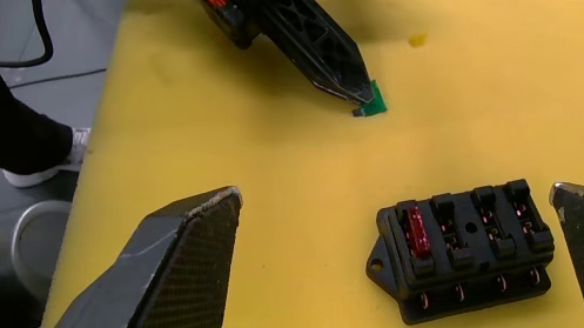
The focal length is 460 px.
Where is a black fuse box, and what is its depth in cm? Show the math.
Position in the image: (460, 253)
Endpoints: (366, 272), (548, 230)
Size in pixels = √((548 − 366)² + (272 − 230)²) = 187 px
Actual size ≈ 7.5 cm
Distance from the camera = focal length × actual size / size in pixels = 460 × 7.5 / 187 = 18.4 cm
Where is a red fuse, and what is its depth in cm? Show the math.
Position in the image: (418, 236)
Endpoints: (409, 209), (422, 256)
Size in pixels = √((422 − 409)² + (256 − 209)²) = 49 px
Actual size ≈ 1.9 cm
Distance from the camera = focal length × actual size / size in pixels = 460 × 1.9 / 49 = 17.8 cm
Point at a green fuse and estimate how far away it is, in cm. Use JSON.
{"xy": [376, 106], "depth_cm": 25.0}
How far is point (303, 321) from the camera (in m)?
0.189
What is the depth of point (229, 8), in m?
0.250
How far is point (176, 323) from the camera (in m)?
0.068
